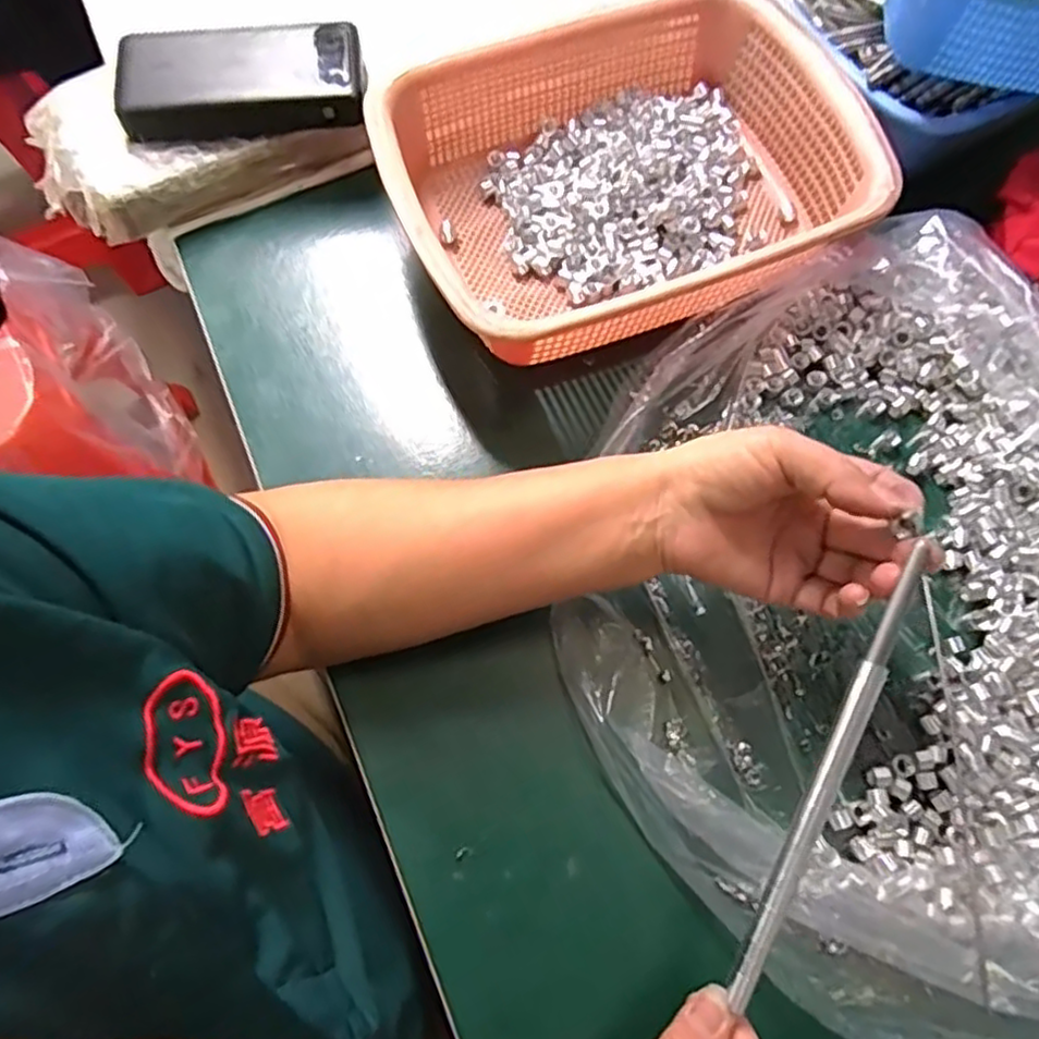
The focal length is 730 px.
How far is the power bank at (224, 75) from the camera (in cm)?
47.3
